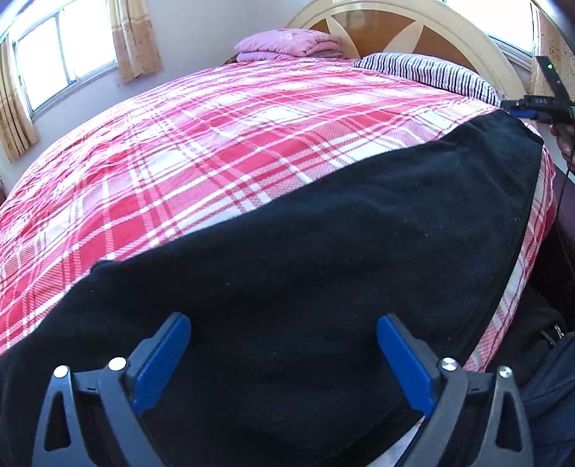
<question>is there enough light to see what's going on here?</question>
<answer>yeah, it's well lit, with daylight coming through the windows.</answer>
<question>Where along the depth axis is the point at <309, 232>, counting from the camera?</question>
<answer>About 137 mm.</answer>
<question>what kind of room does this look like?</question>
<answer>a bedroom</answer>
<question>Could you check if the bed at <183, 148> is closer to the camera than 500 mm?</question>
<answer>Yes</answer>
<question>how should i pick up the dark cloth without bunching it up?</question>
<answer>grip an edge and lift slowly</answer>
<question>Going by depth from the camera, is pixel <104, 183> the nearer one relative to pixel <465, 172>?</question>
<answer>No</answer>
